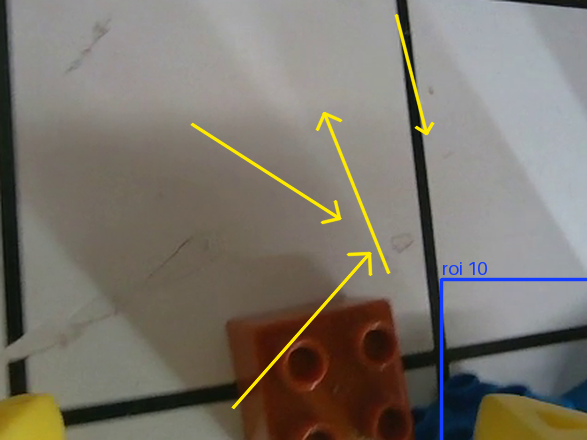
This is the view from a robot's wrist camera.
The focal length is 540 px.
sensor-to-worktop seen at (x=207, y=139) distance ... 12.4 cm.
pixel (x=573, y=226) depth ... 16.4 cm.
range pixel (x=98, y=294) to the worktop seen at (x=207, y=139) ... 4.2 cm.
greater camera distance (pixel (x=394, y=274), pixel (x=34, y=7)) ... Pixel (x=394, y=274).
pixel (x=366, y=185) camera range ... 13.9 cm.
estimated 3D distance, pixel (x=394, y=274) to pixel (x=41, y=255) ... 8.3 cm.
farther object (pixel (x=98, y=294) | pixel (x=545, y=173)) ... Pixel (x=545, y=173).
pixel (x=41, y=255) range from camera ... 10.8 cm.
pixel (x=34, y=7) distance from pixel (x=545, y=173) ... 14.1 cm.
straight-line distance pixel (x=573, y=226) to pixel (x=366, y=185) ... 6.9 cm.
